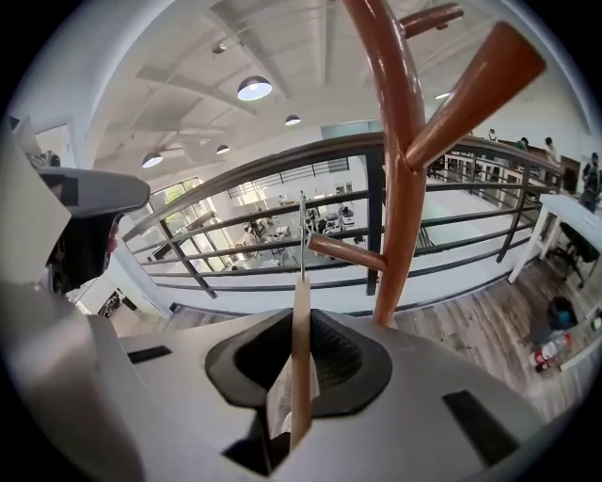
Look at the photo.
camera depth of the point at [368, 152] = 0.44 m
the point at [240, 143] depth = 4.90 m
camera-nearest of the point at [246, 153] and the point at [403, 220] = the point at [403, 220]
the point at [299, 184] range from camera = 5.96 m
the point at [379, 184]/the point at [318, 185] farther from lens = the point at [318, 185]
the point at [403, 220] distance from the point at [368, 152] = 0.47 m
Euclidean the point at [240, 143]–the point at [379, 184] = 6.43 m
